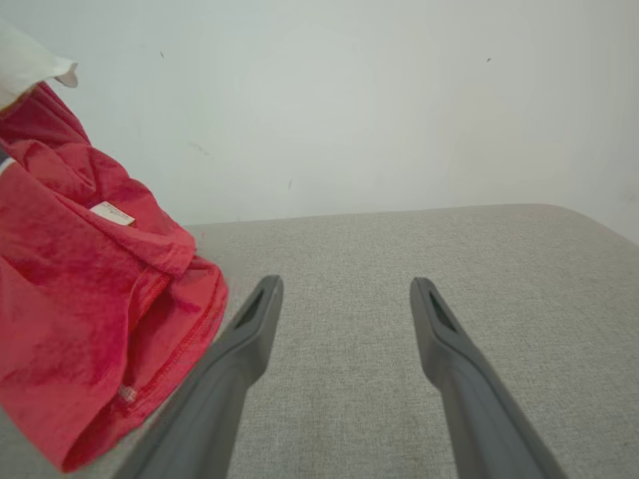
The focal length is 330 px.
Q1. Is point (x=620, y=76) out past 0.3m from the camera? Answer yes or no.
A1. yes

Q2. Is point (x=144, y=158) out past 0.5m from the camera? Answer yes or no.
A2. yes

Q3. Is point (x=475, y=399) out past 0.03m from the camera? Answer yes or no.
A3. yes

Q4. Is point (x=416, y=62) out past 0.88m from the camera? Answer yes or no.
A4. no

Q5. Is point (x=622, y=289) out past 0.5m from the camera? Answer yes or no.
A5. no

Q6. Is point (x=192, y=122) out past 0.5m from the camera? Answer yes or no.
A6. yes

